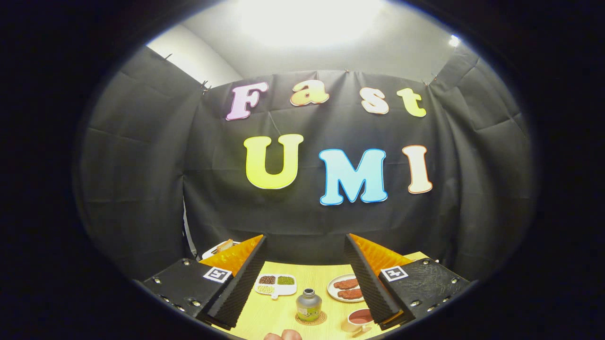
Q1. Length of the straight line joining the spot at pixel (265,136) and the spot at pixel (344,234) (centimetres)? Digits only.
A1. 65.9

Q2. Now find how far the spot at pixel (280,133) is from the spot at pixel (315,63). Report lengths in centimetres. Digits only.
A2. 161.6

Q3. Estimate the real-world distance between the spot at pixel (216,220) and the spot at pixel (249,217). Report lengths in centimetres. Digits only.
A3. 21.3

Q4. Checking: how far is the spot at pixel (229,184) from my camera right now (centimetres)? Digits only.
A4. 71.0

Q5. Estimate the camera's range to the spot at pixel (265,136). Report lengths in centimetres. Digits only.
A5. 72.8

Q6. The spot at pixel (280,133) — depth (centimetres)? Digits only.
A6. 72.6

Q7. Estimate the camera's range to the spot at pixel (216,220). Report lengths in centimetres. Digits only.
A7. 70.1

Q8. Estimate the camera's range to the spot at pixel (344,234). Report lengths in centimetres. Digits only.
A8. 65.4

